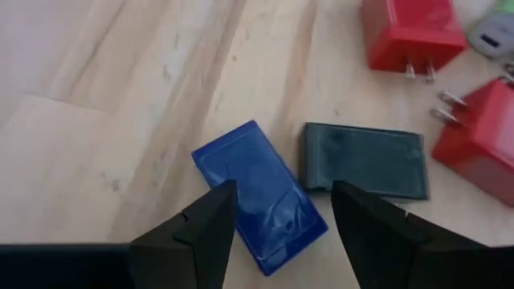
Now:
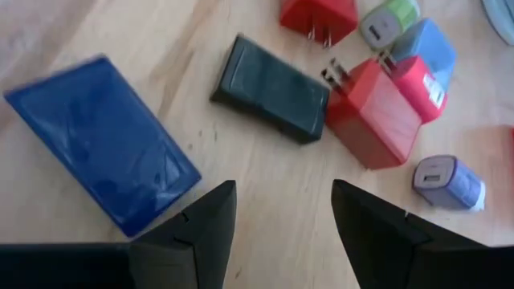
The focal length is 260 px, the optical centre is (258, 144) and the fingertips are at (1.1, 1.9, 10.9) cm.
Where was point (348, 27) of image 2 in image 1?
[454, 52]
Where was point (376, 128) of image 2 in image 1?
[513, 166]
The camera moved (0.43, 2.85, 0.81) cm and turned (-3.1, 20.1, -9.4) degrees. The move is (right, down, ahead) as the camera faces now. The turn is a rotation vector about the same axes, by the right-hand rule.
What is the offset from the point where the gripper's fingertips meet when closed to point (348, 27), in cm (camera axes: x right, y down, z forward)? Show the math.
Match in image 1: (454, 52)
Lens distortion: small
Without the rotation = (454, 52) rotated by (3.1, -20.1, 9.4) degrees = (350, 75)
Shift in y = 75 − 27 = 48 px
Pixels from centre = 75 − 144 = -69 px
Depth = (focal length × move down − pixels from centre × move ahead) ÷ shift = (260 × 2.85 − (-69) × 0.81) ÷ 48 = (741 − (-55.89)) ÷ 48 = 796.89 ÷ 48 = 16.6 cm
Right of the camera = (x − centre x) × depth ÷ focal length = (348 − 258) × 16.6 ÷ 260 = 5.7 cm
Down from the camera = (y − centre y) × depth ÷ focal length = (27 − 144) × 16.6 ÷ 260 = -7.5 cm
Offset = (right, down, depth) − fingertips = (5.7, -7.5, 16.6) − (1.1, 1.9, 10.9) = (4.6, -9.4, 5.7) cm
Would the fingertips close on that exact spot? no
